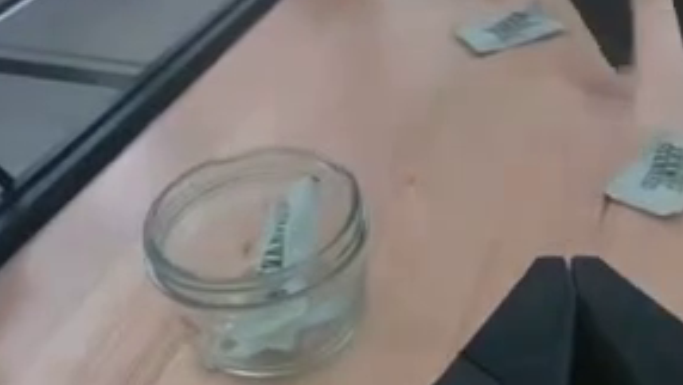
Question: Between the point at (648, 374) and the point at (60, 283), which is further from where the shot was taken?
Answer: The point at (60, 283)

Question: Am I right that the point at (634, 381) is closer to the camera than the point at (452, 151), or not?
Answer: Yes

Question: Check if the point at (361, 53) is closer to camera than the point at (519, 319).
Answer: No

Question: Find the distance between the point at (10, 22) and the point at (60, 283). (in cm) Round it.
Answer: 226 cm

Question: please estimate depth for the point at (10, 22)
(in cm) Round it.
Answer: 238 cm

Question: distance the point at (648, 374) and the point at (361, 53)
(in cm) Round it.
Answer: 39 cm

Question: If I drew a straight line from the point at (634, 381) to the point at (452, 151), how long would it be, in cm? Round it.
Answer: 29 cm

